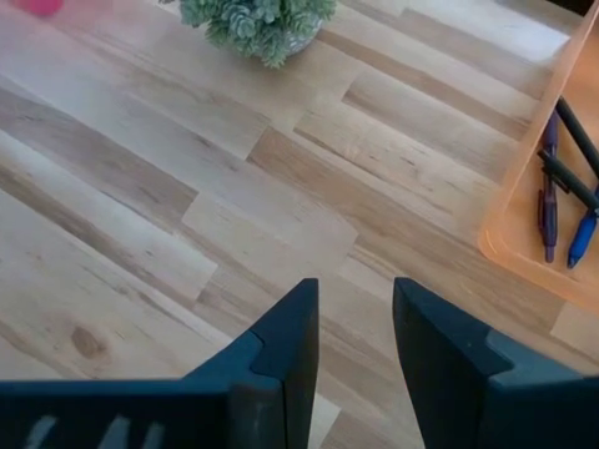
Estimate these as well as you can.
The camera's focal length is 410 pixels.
which is deeper the surface at (350, 308) or the surface at (260, 362) the surface at (350, 308)
Camera-to-surface at (379, 75) range (cm)? 36.5 cm
Of the two, the surface at (370, 35) and the surface at (263, 43), which one is farther back? the surface at (370, 35)
